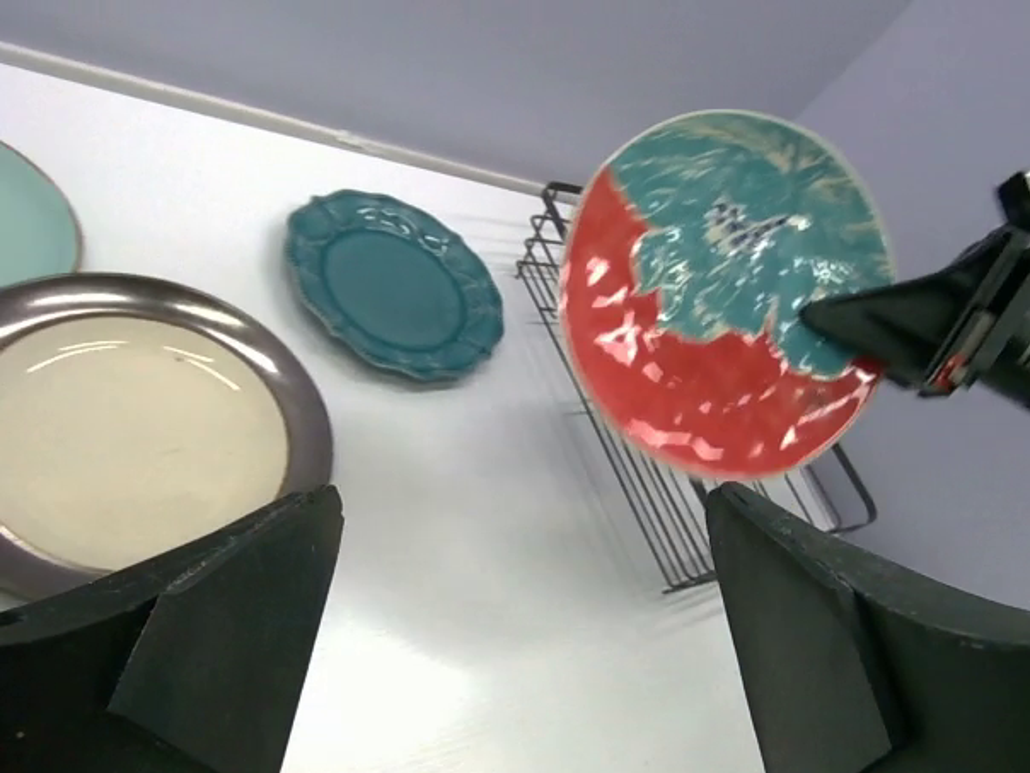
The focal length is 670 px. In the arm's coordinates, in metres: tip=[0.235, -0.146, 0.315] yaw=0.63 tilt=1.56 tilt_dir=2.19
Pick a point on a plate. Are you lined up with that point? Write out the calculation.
Plate: at (725, 220)
Spot straight below the gripper: (235, 755)
Gap right in the picture ≈ 0.153 m
Gap up in the picture ≈ 0.257 m
Picture right, in the arm's axes = (cos(yaw), sin(yaw)) = (cos(0.63), sin(0.63)) = (0.808, 0.589)
Picture up, in the arm's axes = (-sin(yaw), cos(yaw)) = (-0.589, 0.808)
Move = gap right × picture right + gap up × picture up = 0.153 × (0.808, 0.589) + 0.257 × (-0.589, 0.808) = (-0.028, 0.298) m
Goal = tip + move = (0.235, -0.146) + (-0.028, 0.298) = (0.207, 0.152) m
Distance to move = √((-0.028)² + 0.298²) = 0.299 m
Lined up (within 0.02 m)? 0.299 ≥ 0.02, so no
